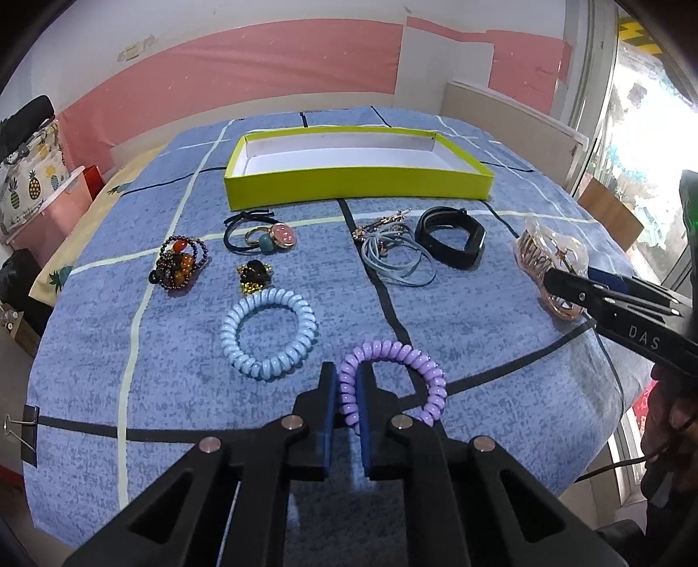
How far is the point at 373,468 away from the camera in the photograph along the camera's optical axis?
6.3 cm

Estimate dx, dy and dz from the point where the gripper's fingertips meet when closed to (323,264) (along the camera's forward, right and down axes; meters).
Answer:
(0.048, -0.015, -0.059)

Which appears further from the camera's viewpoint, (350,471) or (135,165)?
(135,165)

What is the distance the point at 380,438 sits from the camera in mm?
73

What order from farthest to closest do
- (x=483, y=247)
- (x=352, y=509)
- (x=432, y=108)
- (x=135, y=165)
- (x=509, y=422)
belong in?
(x=432, y=108) > (x=135, y=165) > (x=483, y=247) > (x=509, y=422) > (x=352, y=509)

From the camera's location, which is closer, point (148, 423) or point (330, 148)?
point (148, 423)

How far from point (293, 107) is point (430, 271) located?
1.45 metres

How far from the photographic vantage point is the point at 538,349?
13.7cm

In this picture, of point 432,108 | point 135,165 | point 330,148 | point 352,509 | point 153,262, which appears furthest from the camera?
point 432,108

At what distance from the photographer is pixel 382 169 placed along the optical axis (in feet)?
0.71

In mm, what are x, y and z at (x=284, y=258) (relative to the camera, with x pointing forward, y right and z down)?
(180, -42, -28)

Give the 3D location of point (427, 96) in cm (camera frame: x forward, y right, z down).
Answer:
(117.0, 47.9, -118.2)

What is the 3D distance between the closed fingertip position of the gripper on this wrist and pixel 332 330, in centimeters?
2.4

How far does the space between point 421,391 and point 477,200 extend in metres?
0.23

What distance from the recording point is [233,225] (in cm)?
20.1

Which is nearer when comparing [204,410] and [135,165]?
[204,410]

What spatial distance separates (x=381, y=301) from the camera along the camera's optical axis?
6.25 inches

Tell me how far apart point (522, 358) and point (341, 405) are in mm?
110

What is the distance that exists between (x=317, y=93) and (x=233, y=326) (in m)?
1.48

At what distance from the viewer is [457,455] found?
2.53 inches

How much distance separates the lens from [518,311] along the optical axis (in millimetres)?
159

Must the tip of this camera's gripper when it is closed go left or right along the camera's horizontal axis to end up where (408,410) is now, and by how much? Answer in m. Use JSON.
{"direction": "right", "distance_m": 0.030}

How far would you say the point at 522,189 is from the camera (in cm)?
30.8

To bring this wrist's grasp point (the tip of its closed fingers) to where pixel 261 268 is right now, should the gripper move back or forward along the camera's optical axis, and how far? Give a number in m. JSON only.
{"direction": "forward", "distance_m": 0.027}

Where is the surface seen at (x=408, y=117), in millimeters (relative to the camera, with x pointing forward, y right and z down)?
(478, 139, -399)

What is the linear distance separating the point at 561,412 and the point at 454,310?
0.10 meters

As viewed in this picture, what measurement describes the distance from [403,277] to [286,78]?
4.755ft
